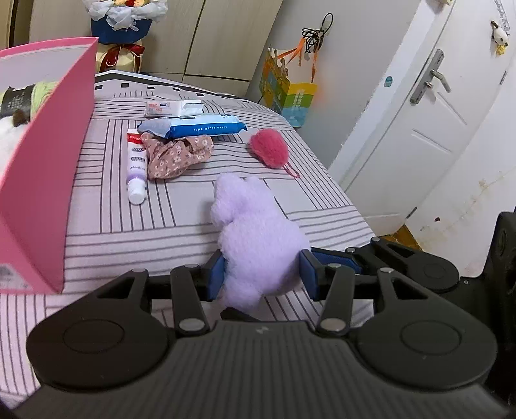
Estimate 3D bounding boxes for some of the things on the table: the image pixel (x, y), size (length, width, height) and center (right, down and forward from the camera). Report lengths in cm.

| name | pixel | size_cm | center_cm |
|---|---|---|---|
| white toothpaste tube | [137, 153] | [12.9, 2.3, 1.8] | [-13.6, -5.5, 24.0] |

